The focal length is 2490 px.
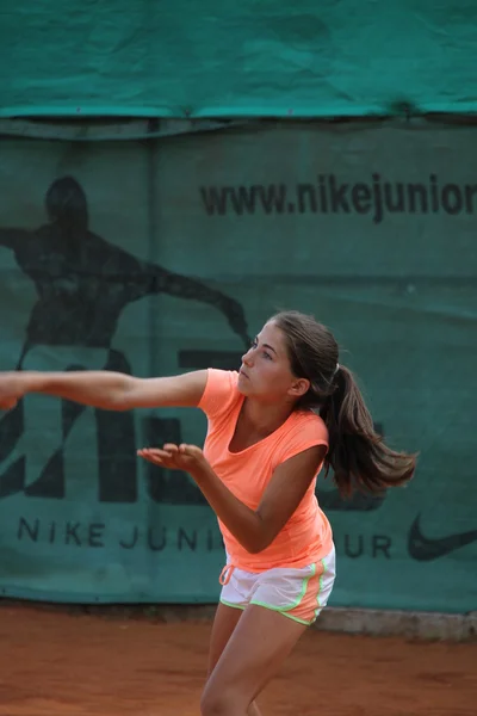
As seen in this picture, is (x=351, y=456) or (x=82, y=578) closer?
(x=351, y=456)

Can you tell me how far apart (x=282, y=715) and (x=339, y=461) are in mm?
3069

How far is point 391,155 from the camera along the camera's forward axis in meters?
12.9

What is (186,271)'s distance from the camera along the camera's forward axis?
523 inches

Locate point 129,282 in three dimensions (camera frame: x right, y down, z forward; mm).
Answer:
(-588, -408, 13391)

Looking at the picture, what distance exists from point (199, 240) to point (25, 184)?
41.3 inches

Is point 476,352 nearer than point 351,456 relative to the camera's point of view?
No

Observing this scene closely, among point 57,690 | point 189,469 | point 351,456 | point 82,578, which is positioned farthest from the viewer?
point 82,578

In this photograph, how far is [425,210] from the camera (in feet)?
42.2

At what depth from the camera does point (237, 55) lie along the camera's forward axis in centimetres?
1302

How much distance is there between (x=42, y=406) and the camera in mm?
13602

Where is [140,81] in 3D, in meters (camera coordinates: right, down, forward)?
(-0.52, -1.47, 13.20)

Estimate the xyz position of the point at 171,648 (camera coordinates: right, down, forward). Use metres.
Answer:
(-0.34, 1.49, 12.72)

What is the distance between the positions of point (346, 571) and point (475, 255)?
180cm

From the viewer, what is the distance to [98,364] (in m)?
13.5

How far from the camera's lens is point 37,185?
44.3 feet

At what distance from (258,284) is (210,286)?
0.26m

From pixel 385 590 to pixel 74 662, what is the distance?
1813 mm

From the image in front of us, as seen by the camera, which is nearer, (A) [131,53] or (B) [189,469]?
(B) [189,469]

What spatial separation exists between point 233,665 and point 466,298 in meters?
5.92

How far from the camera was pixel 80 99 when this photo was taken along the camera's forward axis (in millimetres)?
13312

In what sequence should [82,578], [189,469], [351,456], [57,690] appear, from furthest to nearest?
[82,578] → [57,690] → [351,456] → [189,469]

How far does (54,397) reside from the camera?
13641mm
